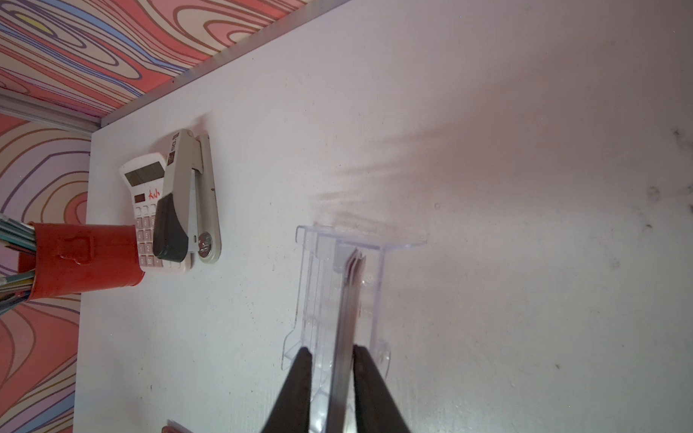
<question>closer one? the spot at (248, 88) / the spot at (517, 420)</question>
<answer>the spot at (517, 420)</answer>
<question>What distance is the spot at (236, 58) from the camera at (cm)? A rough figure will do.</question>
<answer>32 cm</answer>
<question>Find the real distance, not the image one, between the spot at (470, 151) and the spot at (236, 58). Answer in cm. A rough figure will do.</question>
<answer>31 cm</answer>
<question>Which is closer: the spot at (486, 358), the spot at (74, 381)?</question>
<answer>the spot at (486, 358)</answer>
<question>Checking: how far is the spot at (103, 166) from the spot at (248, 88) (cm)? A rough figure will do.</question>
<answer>41 cm</answer>
